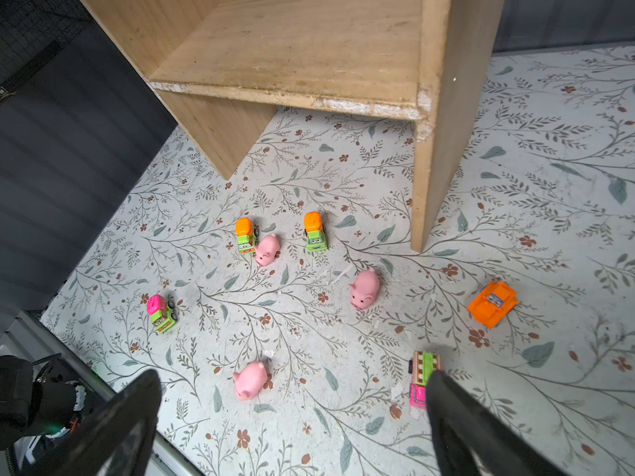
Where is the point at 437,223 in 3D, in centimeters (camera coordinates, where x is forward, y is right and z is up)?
(37.8, 16.0, 1.9)

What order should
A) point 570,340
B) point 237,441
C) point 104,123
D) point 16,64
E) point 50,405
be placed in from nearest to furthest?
point 570,340 < point 237,441 < point 50,405 < point 16,64 < point 104,123

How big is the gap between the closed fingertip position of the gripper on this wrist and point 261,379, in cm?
26.5

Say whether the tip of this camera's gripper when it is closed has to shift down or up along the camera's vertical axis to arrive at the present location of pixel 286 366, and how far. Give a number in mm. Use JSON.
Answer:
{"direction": "down", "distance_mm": 106}

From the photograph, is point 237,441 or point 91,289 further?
point 91,289

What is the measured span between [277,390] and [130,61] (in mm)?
449

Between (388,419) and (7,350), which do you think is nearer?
(388,419)

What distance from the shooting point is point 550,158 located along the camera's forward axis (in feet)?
1.24

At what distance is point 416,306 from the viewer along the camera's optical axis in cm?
33.8

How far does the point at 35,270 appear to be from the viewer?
0.54m

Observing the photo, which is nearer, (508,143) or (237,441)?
(237,441)

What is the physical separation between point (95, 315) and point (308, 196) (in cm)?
44.6

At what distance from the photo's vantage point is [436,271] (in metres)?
0.35

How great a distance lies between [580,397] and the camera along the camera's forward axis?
0.884 feet

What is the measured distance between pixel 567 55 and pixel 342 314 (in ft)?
1.68

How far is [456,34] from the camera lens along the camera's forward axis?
16.4cm

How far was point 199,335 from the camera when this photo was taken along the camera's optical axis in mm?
395

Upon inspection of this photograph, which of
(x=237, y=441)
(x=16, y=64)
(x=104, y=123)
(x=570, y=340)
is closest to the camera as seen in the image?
(x=570, y=340)

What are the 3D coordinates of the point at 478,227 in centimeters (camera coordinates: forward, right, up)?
(36.2, 20.4, 1.4)

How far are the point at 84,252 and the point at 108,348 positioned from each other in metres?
0.34

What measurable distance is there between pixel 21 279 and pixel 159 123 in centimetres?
48.1

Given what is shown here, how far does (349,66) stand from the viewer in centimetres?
23.2

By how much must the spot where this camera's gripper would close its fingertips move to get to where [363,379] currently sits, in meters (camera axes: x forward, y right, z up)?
(0.223, 0.061, -0.104)

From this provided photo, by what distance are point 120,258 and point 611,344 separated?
2.379ft

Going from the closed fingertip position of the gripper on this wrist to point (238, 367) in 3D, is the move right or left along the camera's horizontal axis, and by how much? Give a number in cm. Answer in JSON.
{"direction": "left", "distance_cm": 10.0}

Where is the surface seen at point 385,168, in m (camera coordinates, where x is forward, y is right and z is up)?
(0.443, 0.108, 0.106)

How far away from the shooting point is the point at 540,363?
28.7cm
